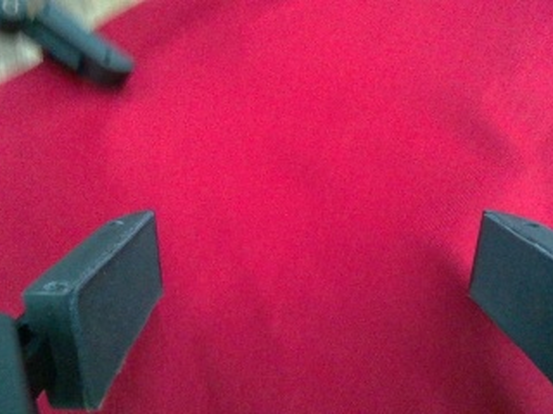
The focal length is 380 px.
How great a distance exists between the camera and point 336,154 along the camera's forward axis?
15.0 cm

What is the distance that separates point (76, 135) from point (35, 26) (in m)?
0.045

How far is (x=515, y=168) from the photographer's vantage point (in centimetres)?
13.6

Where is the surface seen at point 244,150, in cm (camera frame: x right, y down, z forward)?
(-1.3, -2.3, 15.4)

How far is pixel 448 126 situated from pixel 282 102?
0.071 meters

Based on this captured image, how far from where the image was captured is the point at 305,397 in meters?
0.099

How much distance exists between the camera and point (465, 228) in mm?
126

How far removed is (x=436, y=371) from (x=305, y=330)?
0.037 metres

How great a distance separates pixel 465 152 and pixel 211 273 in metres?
0.105

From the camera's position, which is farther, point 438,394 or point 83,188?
point 83,188

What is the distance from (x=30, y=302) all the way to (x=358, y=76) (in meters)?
0.155

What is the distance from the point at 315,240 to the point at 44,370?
0.279ft

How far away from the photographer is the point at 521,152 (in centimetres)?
13.9

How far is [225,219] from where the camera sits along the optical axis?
0.133m

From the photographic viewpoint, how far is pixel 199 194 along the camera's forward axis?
14.0 centimetres

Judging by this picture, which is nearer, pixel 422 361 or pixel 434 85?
pixel 422 361

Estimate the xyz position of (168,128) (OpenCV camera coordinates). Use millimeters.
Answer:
(-47, -34, 163)

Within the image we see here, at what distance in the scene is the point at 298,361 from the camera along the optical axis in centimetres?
10.4

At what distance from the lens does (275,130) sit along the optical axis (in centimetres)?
16.1

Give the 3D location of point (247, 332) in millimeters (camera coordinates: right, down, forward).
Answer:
(-8, 36, 109)

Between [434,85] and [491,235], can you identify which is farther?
[434,85]
